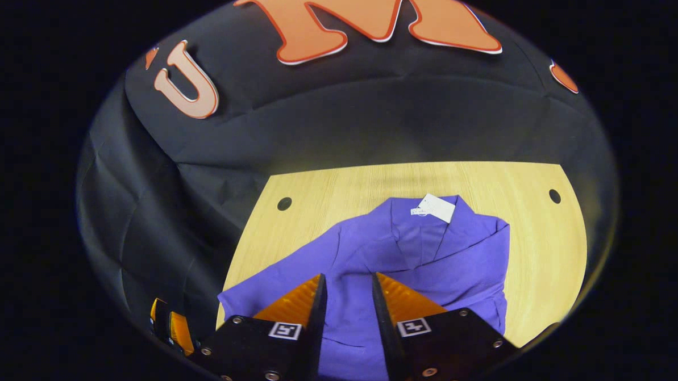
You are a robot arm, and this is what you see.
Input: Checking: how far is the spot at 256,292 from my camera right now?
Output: 37.0 centimeters
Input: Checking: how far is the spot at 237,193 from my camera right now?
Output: 76.3 centimeters
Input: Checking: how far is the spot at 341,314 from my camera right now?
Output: 29.0 centimeters
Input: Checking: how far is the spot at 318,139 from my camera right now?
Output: 44.0 centimeters
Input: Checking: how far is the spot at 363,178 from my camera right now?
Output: 53.5 centimeters
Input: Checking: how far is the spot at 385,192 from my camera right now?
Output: 47.5 centimeters
